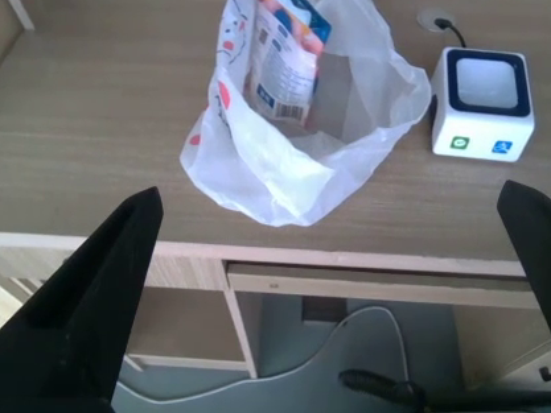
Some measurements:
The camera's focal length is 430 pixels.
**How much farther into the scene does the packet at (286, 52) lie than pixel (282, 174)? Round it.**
7cm.

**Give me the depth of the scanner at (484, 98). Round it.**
44cm.

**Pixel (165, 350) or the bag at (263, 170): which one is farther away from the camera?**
Pixel (165, 350).

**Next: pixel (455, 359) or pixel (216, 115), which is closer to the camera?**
Pixel (216, 115).

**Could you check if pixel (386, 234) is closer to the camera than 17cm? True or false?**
False.

